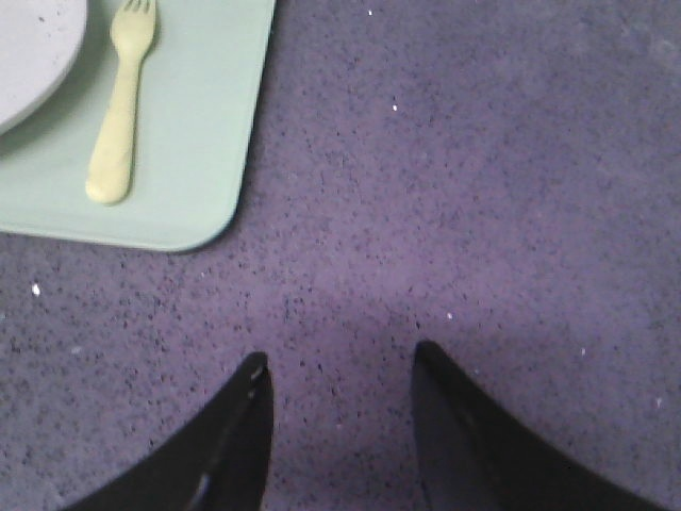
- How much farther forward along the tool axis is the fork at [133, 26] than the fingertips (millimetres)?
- The fork at [133, 26]: 267 millimetres.
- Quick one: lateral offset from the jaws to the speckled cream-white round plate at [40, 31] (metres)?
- 0.192 metres left, approximately.
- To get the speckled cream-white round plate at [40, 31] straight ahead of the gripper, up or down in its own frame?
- Go up.
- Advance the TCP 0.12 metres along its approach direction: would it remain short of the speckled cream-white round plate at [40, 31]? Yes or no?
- Yes.
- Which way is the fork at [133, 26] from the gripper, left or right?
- I'm going with left.
